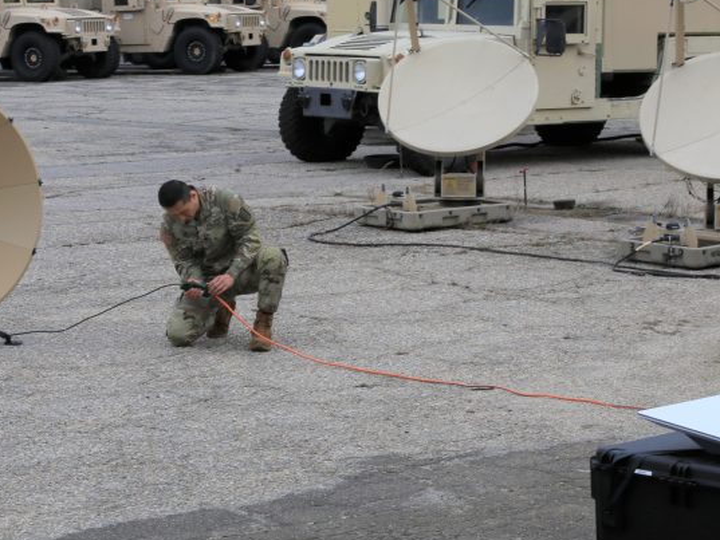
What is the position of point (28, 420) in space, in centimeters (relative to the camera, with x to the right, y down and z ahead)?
(-159, 72, 839)

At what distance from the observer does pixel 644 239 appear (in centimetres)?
1284

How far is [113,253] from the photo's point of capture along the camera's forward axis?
13.4 metres

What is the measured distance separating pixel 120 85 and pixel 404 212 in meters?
20.1

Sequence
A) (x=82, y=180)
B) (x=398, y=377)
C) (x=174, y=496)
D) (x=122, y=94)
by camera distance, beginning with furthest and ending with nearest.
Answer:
(x=122, y=94) → (x=82, y=180) → (x=398, y=377) → (x=174, y=496)

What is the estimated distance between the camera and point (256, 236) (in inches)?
392

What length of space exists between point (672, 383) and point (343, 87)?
30.7 ft

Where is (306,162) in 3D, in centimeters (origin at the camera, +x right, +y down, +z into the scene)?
(-59, -118, 1928)

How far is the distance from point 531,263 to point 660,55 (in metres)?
6.93

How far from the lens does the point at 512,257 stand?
1307cm

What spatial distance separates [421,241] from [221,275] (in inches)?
167

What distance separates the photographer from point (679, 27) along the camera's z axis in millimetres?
12861

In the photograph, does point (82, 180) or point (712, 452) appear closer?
point (712, 452)

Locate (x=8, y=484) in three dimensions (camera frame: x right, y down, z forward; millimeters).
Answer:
(-1468, 896, 7318)

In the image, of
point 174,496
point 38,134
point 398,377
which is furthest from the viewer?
point 38,134

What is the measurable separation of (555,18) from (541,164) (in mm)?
1751

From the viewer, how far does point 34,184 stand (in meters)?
10.4

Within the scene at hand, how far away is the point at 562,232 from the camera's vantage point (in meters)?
14.3

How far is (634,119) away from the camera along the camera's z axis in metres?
20.1

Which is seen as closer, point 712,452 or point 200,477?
point 712,452

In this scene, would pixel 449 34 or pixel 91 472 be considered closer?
pixel 91 472

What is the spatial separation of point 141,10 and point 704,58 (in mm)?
24243

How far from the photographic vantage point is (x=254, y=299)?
37.7 ft
